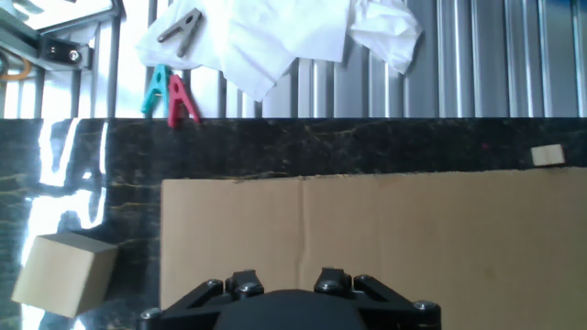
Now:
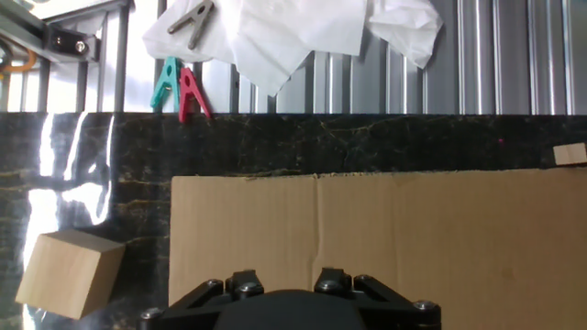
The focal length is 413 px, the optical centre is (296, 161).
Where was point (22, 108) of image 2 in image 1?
[18, 115]
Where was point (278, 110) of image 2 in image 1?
[264, 115]
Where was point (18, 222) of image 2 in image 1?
[15, 225]
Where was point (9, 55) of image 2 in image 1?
[6, 64]
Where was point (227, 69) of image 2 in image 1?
[215, 75]
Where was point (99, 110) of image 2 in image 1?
[92, 116]
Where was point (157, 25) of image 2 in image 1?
[147, 34]
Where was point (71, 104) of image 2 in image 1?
[65, 111]
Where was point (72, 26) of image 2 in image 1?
[66, 36]
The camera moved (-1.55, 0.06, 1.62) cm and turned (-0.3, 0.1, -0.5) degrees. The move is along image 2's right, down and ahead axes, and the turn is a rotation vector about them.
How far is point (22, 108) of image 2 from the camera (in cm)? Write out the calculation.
Match in image 1: (18, 115)
Lens distortion: small
Corrected for the turn = (18, 115) rotated by (0.3, -0.1, 0.5) degrees = (17, 110)
Parallax in x = 17 - 22 = -5 px, too small to triangulate
Estimated depth ~ 43.3 cm
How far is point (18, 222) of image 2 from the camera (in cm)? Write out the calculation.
Match in image 1: (15, 225)
Lens distortion: small
Corrected for the turn = (15, 225) rotated by (0.3, -0.1, 0.5) degrees = (14, 220)
Parallax in x = 14 - 18 = -4 px, too small to triangulate
Estimated depth ~ 42.2 cm
